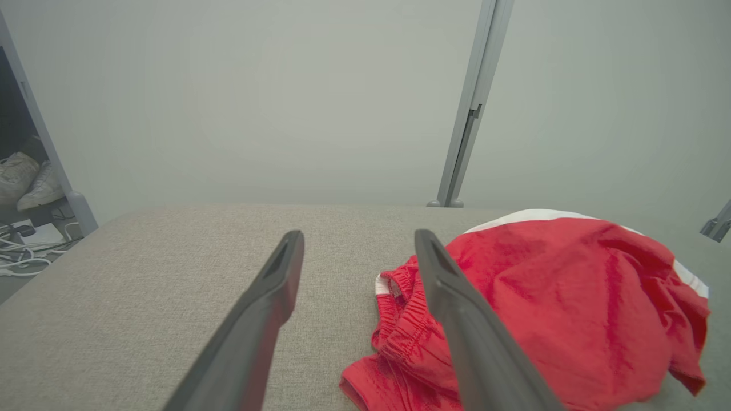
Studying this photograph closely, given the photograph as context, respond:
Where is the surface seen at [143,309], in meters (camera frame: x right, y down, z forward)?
(-0.206, 0.084, 0.253)

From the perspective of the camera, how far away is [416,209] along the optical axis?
475 mm

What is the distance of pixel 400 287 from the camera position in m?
0.247

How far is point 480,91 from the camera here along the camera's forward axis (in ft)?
2.183

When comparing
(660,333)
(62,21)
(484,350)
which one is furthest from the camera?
(62,21)

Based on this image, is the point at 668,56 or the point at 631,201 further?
the point at 631,201

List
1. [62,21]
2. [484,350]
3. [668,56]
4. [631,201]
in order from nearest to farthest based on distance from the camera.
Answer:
[484,350] → [62,21] → [668,56] → [631,201]

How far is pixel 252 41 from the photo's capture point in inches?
22.26

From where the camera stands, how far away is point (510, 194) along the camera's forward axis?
2.687 ft

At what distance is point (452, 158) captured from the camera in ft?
2.443

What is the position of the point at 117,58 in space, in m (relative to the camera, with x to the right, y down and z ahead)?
(-0.514, -0.332, 0.553)

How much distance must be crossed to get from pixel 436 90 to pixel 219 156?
54.2cm

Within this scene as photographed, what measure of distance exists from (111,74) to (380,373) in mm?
783

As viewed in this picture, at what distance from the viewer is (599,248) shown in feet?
0.786

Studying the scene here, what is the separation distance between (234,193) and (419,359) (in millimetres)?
689

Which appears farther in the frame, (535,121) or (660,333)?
(535,121)

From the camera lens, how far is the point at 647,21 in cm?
59.8

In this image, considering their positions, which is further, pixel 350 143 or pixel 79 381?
pixel 350 143

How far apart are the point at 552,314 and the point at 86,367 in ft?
1.189

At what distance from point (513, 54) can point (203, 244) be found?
2.397ft

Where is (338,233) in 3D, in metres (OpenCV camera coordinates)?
(-0.037, 0.021, 0.384)

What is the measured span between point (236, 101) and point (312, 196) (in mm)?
285

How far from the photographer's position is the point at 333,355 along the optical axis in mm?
226
